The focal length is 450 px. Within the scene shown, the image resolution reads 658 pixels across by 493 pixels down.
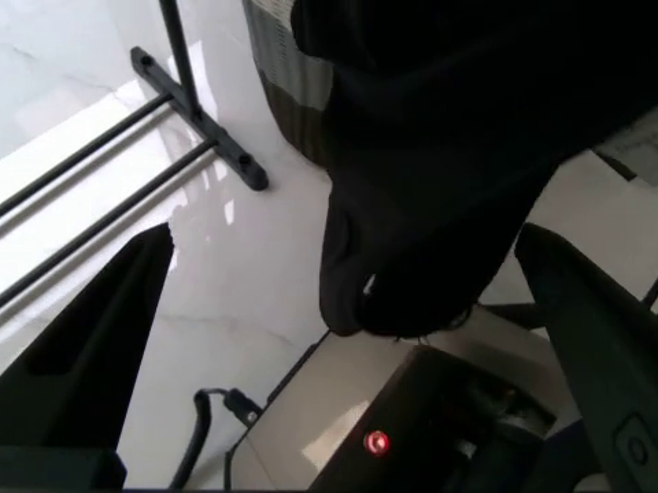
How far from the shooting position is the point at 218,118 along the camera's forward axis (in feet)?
3.141

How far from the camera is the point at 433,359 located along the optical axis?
578mm

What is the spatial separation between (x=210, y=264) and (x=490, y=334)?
49.5cm

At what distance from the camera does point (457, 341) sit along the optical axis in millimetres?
597

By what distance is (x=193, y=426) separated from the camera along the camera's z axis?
735mm

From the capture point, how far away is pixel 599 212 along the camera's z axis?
37.58 inches

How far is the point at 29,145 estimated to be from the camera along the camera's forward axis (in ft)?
2.894

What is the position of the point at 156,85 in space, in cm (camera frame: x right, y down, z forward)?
(-38.3, -35.8, 97.7)

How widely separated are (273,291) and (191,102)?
41.5 cm

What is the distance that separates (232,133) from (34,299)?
493 millimetres

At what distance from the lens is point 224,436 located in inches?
28.97

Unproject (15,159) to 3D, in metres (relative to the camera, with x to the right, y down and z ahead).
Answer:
(-0.631, -0.176, 0.867)

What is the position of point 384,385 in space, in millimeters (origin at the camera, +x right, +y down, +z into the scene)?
(67, 171, 554)

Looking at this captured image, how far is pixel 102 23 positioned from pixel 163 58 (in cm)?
17.3

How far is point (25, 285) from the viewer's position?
2.492 feet

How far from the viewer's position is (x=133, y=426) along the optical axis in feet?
2.327

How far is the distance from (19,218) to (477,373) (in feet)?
2.739

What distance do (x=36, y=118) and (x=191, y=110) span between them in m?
0.332
